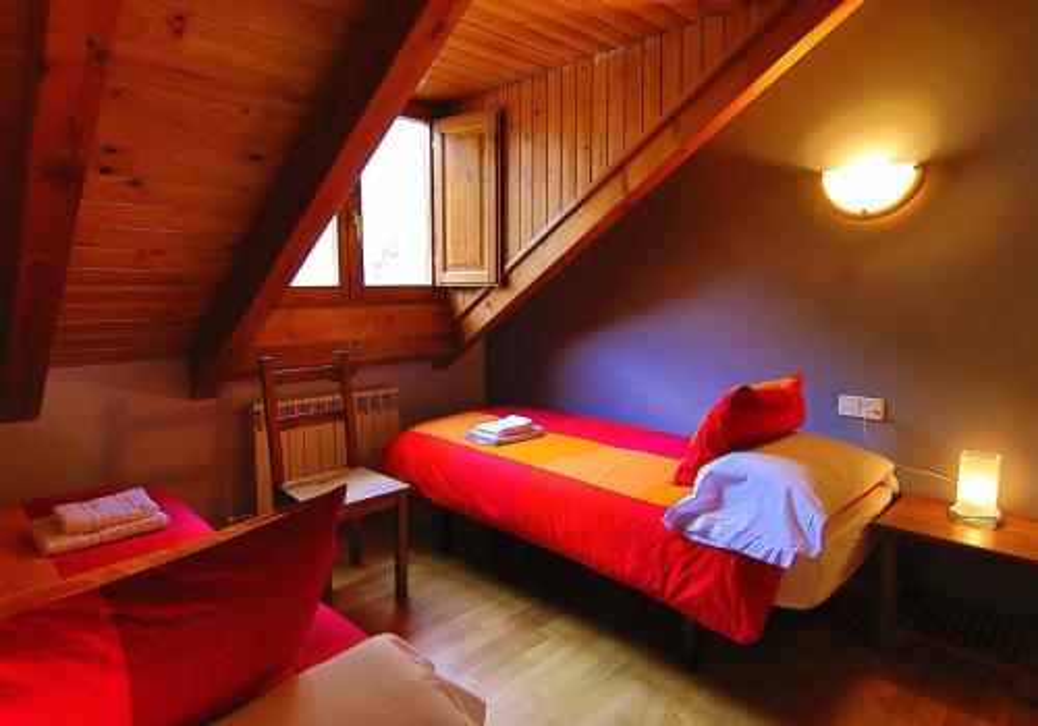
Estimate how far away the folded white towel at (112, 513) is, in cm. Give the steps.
Edge pixels: (56, 523), (153, 501)
Physical size ≈ 31.5 cm
Apparent size = √((153 - 56)² + (523 - 501)²) = 99 px
Focal length ≈ 640 px
Depth = focal length × physical size / apparent size = 640 × 31.5 / 99 = 203.6 cm
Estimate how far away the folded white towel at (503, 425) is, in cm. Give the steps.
Edge pixels: (477, 431), (531, 419)
Physical size ≈ 26.2 cm
Apparent size = √((531 - 477)² + (431 - 419)²) = 55 px
Depth = focal length × physical size / apparent size = 640 × 26.2 / 55 = 304.9 cm
